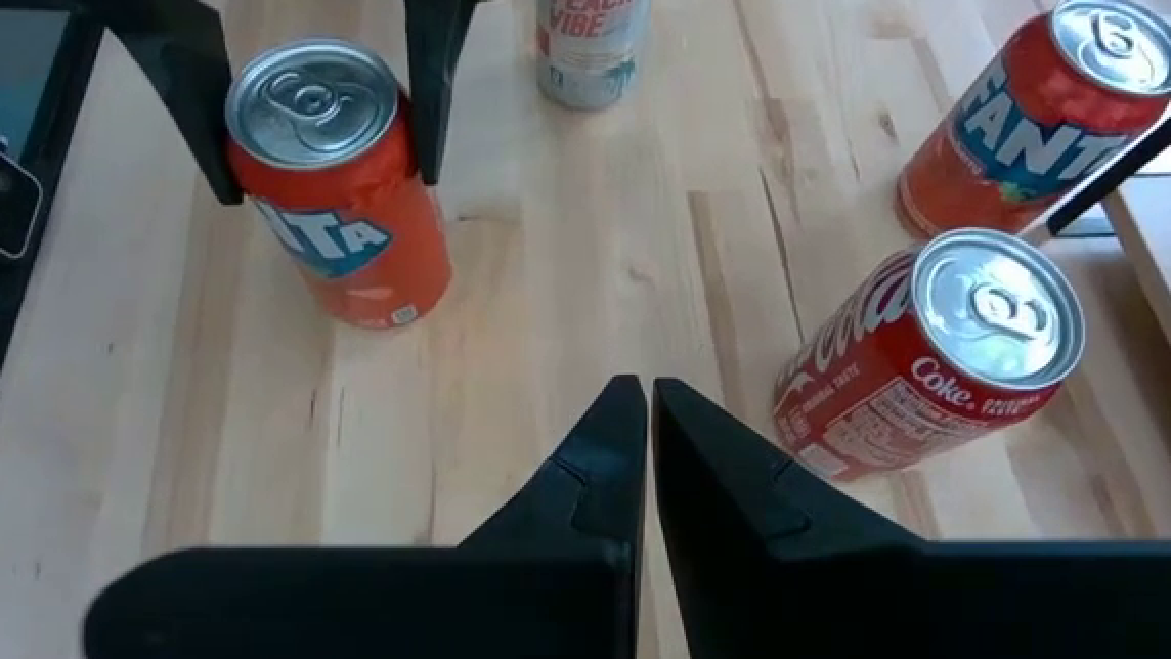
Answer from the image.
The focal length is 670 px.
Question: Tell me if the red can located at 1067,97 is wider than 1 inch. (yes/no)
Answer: Yes.

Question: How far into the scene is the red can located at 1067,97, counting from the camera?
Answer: 25.6 centimetres from the camera.

